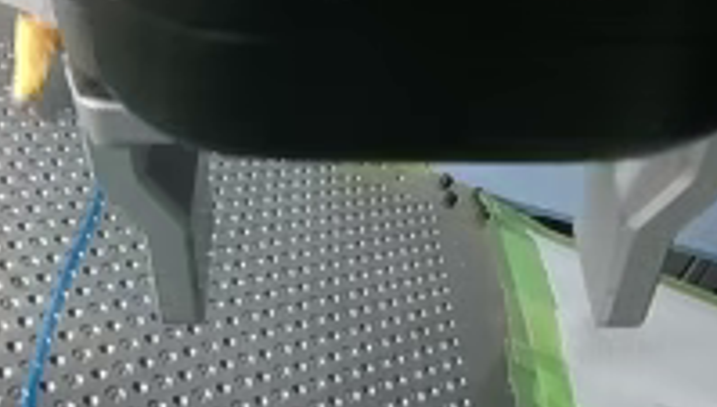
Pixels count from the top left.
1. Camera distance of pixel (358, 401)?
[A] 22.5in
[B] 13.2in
[A]
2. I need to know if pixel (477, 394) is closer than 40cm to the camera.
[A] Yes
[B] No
[B]
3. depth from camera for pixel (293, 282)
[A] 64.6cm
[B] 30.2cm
[A]
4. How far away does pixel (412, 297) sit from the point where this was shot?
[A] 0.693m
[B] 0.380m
[A]
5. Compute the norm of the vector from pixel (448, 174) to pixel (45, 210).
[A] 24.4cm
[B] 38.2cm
[B]
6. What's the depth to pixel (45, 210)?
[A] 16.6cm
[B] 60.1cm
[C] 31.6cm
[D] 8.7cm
[B]
